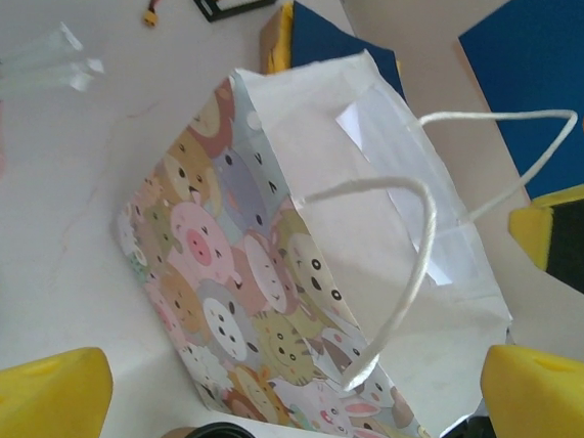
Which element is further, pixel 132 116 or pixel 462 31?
pixel 462 31

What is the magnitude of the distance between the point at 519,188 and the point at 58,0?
0.690 meters

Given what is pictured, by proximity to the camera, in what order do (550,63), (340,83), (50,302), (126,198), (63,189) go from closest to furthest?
(340,83)
(50,302)
(63,189)
(126,198)
(550,63)

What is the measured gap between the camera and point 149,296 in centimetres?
37.5

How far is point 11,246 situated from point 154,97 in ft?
0.717

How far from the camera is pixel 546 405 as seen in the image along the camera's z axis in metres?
0.072

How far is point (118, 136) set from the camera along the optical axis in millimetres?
423

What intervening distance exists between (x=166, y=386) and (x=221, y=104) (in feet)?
0.961

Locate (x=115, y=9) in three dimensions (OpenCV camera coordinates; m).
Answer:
(-0.207, -0.245, 0.463)

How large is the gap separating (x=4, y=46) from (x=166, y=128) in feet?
0.547

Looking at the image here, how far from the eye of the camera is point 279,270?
21.0 centimetres

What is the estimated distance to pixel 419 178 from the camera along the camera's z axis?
0.280 meters

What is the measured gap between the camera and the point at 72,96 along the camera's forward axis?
0.407 m

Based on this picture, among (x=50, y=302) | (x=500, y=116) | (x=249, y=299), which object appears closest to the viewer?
(x=249, y=299)

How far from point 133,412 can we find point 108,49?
0.379 meters

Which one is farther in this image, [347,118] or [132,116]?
[132,116]

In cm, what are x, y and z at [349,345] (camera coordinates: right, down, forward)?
(2.7, 6.0, 19.1)

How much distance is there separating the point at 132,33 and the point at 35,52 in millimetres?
261

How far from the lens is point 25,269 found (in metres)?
0.343

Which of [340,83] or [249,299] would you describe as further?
[340,83]

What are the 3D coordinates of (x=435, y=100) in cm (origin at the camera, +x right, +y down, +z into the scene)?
(25.7, -21.2, 72.1)

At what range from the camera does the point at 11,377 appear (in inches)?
2.98

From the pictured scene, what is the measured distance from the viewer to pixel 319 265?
18.4 centimetres
